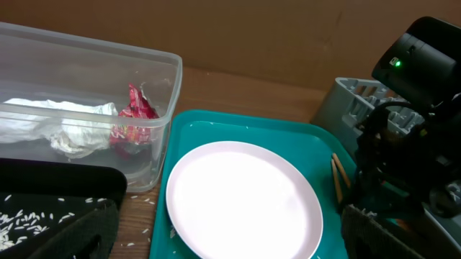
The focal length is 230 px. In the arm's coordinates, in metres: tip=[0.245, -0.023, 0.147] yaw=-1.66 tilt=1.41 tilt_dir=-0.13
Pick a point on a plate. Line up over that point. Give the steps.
Plate: at (243, 205)
Where the gripper would land: below the image
Gap right in the image ~ 0.052 m
Gap up in the image ~ 0.119 m
Image right, in the arm's axes = (cos(yaw), sin(yaw)) = (cos(-1.66), sin(-1.66)) = (-0.089, -0.996)
Image up, in the arm's axes = (-sin(yaw), cos(yaw)) = (0.996, -0.089)
Move = gap right * image right + gap up * image up = 0.052 * (-0.089, -0.996) + 0.119 * (0.996, -0.089) = (0.114, -0.062) m
Goal = tip + move = (0.245, -0.023) + (0.114, -0.062) = (0.359, -0.085) m
Distance to move = sqrt(0.114**2 + (-0.062)**2) = 0.130 m
Lined up to begin with (within 0.02 m)? 0.130 >= 0.02, so no
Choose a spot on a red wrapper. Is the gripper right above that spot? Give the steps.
Red wrapper: at (130, 137)
Where the gripper would land: below the image
Gap right in the image ~ -0.082 m
Gap up in the image ~ 0.123 m
Image right, in the arm's axes = (cos(yaw), sin(yaw)) = (cos(-1.66), sin(-1.66)) = (-0.089, -0.996)
Image up, in the arm's axes = (-sin(yaw), cos(yaw)) = (0.996, -0.089)
Move = gap right * image right + gap up * image up = -0.082 * (-0.089, -0.996) + 0.123 * (0.996, -0.089) = (0.130, 0.071) m
Goal = tip + move = (0.245, -0.023) + (0.130, 0.071) = (0.375, 0.048) m
Distance to move = sqrt(0.130**2 + 0.071**2) = 0.148 m
Lined up (within 0.02 m)? 0.148 >= 0.02, so no
